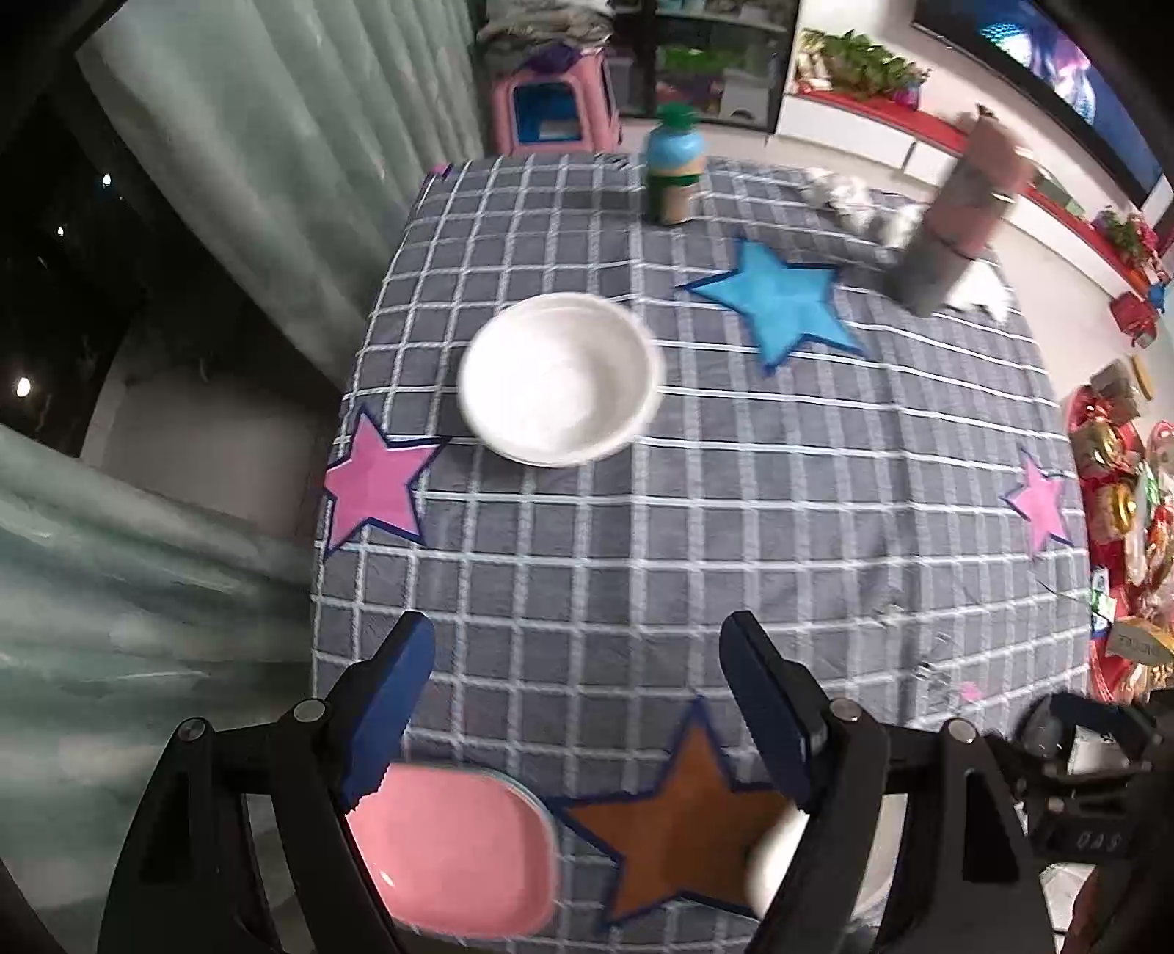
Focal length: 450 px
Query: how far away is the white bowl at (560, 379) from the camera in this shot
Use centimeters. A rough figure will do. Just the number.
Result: 31
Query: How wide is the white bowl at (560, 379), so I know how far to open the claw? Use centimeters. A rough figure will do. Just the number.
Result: 13
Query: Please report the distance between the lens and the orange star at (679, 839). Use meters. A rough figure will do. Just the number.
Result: 0.23
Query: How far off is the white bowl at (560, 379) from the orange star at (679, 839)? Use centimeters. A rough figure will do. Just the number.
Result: 33
